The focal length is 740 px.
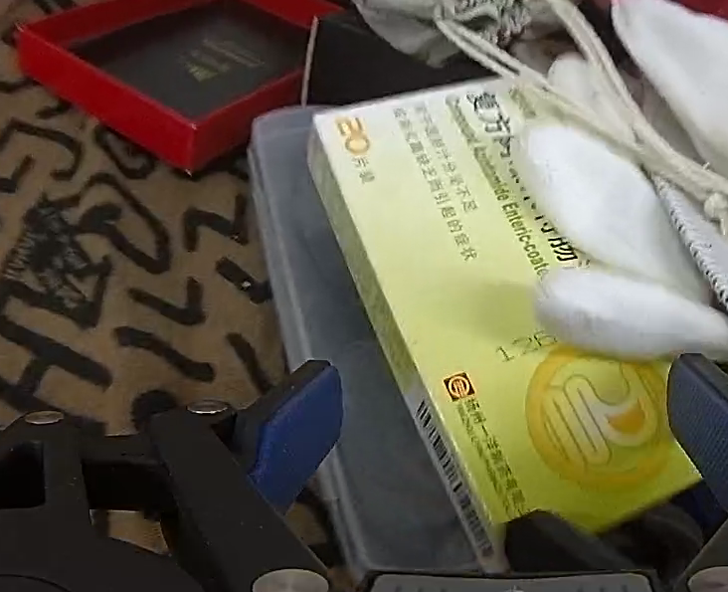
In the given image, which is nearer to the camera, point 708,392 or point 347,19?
point 708,392

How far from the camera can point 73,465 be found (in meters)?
0.088

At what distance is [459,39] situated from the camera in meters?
0.194

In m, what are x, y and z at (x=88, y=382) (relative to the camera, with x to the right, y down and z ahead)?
(-0.077, 0.025, 0.195)

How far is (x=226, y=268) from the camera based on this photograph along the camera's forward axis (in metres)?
0.231

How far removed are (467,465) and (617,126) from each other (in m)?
0.092

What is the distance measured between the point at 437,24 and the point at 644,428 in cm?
12.3

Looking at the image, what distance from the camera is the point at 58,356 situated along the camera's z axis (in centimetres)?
19.8

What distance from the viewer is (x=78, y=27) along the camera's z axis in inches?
11.04

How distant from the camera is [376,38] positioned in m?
0.249

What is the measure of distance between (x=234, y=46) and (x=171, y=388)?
178 mm

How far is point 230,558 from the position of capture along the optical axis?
7.2 centimetres

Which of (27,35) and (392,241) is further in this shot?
(27,35)

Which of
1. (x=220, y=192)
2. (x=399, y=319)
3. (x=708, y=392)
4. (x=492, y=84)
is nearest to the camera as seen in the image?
(x=708, y=392)

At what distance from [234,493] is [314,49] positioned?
214mm

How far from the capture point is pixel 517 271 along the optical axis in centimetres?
16.7

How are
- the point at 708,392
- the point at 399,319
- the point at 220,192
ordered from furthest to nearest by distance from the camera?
the point at 220,192
the point at 399,319
the point at 708,392

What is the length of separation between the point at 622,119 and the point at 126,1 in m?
0.226

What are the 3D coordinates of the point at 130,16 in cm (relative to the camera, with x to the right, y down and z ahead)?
(-10.8, -11.9, 30.5)

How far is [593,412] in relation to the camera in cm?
15.6

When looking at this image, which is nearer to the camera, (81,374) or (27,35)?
(81,374)

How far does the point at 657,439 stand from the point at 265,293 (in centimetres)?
12.3

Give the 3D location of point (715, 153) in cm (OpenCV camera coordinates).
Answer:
(9.2, -3.6, 17.8)
